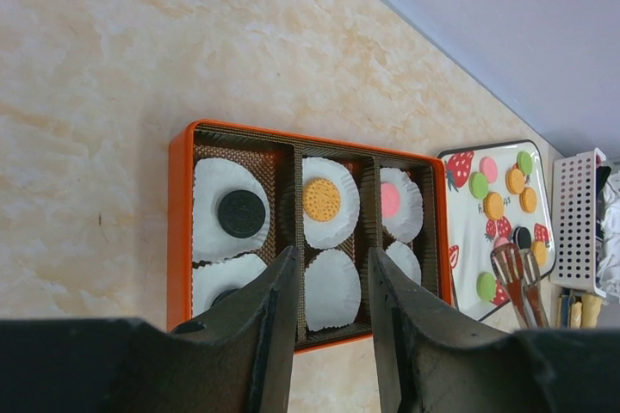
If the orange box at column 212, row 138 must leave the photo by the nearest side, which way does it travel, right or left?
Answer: Left.
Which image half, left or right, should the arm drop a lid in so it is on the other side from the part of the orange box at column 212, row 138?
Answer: Right.
